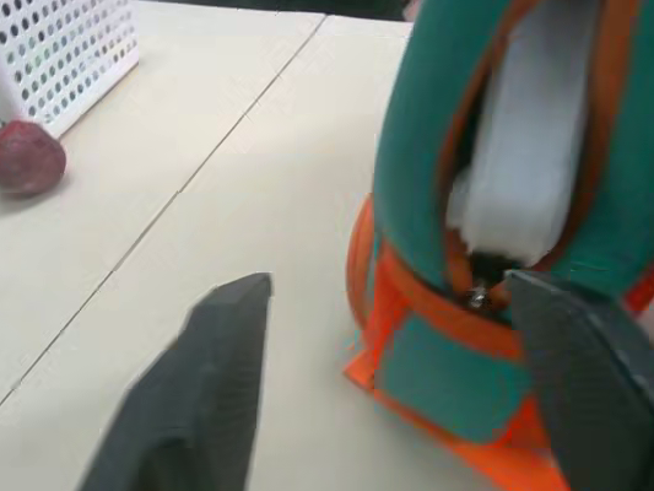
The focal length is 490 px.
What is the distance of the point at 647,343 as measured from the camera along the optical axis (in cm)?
6.5

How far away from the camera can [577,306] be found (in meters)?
0.072

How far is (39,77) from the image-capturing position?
45.2 centimetres

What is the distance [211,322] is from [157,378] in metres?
0.013

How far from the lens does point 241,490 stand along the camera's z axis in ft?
0.246

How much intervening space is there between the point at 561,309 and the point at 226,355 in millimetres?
52

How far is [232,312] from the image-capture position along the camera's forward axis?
0.249 ft

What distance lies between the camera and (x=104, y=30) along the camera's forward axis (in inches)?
20.83

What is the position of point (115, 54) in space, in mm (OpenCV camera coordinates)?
(-240, -217, 553)

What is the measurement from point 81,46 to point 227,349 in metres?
0.540

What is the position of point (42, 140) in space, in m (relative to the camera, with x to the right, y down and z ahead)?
(-0.242, -0.089, 0.413)

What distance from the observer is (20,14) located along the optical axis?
1.377 ft

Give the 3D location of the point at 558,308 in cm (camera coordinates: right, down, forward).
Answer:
(3.7, 1.0, 7.6)

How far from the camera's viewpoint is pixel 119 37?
0.555 meters

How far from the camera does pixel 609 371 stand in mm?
63
